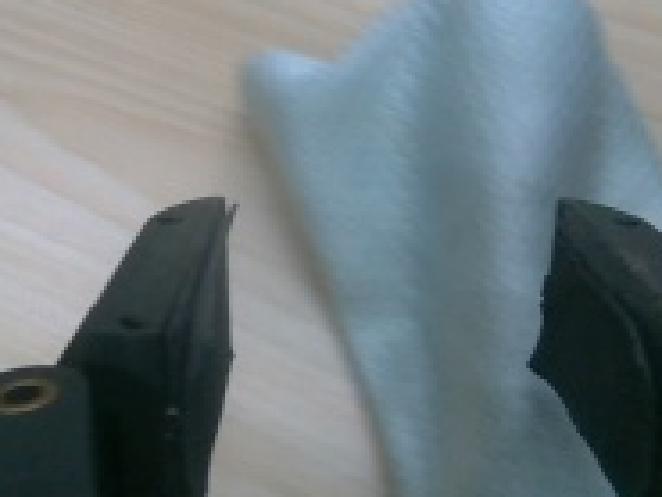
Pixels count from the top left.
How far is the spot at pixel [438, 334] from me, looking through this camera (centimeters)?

about 13.8 centimeters

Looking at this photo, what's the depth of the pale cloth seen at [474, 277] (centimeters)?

about 12.4 centimeters

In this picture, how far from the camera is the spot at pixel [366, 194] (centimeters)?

about 14.3 centimeters

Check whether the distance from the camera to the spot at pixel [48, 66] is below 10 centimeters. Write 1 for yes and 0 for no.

0

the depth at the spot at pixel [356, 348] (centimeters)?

about 14.4 centimeters

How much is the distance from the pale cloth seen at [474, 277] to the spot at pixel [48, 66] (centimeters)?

about 10.5 centimeters

